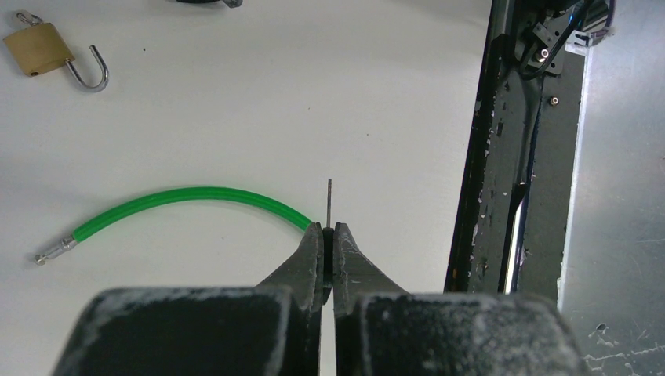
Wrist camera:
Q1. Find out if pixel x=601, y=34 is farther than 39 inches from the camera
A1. No.

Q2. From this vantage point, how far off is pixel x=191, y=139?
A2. 11.9 inches.

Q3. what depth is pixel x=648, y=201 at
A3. 16.7 inches.

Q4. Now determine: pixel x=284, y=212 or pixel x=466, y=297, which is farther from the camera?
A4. Pixel x=284, y=212.

